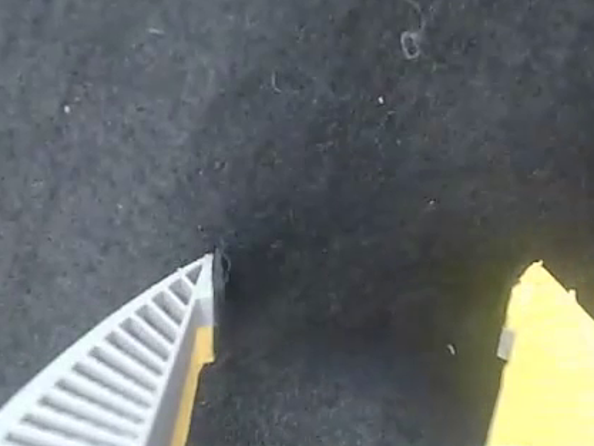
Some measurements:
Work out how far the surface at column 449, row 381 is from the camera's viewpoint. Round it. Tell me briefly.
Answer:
5 inches.
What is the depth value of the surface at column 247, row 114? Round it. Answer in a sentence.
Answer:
The depth is 5 inches.
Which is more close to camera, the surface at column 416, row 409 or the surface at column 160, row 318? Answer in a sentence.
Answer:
The nearer one is the surface at column 160, row 318.
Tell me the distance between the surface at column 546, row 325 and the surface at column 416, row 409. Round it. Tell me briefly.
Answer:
roughly 2 inches
